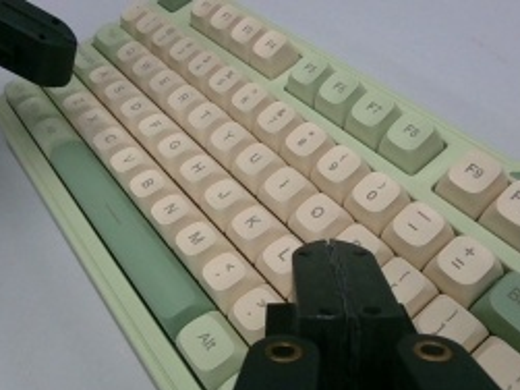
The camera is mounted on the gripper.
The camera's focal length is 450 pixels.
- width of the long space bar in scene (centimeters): 1.7
